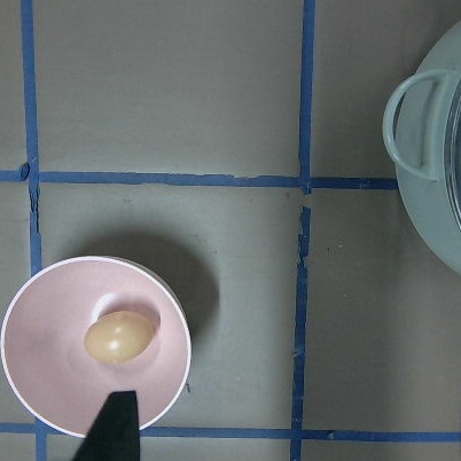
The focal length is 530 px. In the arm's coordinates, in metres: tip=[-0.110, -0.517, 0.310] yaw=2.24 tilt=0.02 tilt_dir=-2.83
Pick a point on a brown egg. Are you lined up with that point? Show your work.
Brown egg: pixel (120, 338)
Going straight down, the gripper lands at: (269, 244)
Gap right in the picture ~ -0.126 m
Gap up in the picture ~ -0.072 m
Picture right, in the arm's axes = (cos(yaw), sin(yaw)) = (cos(2.24), sin(2.24)) = (-0.620, 0.784)
Picture up, in the arm's axes = (-sin(yaw), cos(yaw)) = (-0.784, -0.620)
Move = gap right * picture right + gap up * picture up = -0.126 * (-0.620, 0.784) + (-0.072) * (-0.784, -0.620) = (0.135, -0.054) m
New position = tip + move = (-0.110, -0.517) + (0.135, -0.054) = (0.025, -0.571) m
Length of the move = sqrt(0.135**2 + (-0.054)**2) = 0.145 m
Lined up (within 0.02 m)? 0.145 >= 0.02, so no
